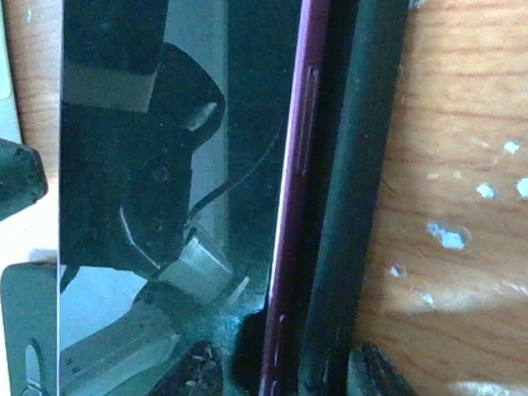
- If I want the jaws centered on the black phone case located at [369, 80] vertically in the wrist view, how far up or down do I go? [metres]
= up 0.052
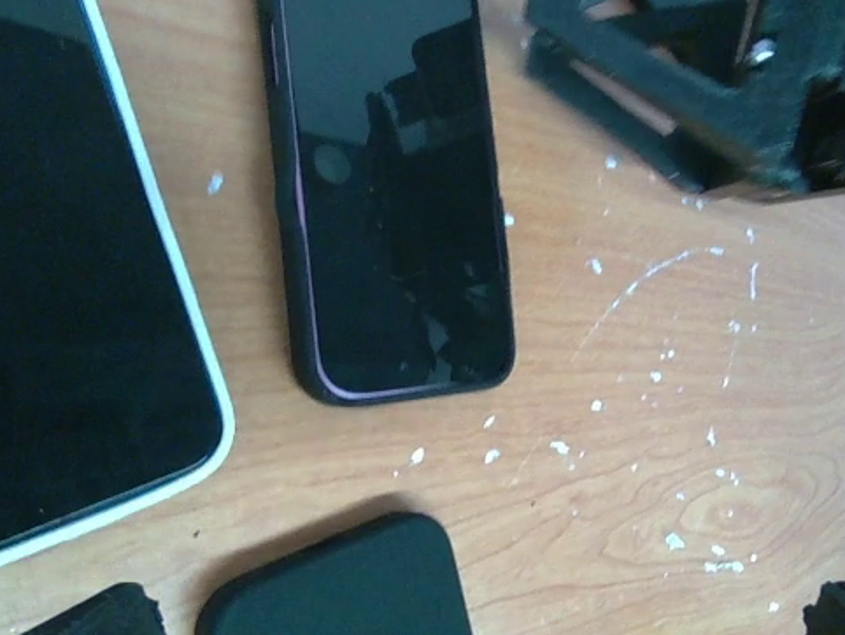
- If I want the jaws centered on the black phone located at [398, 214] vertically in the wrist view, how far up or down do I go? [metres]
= up 0.029
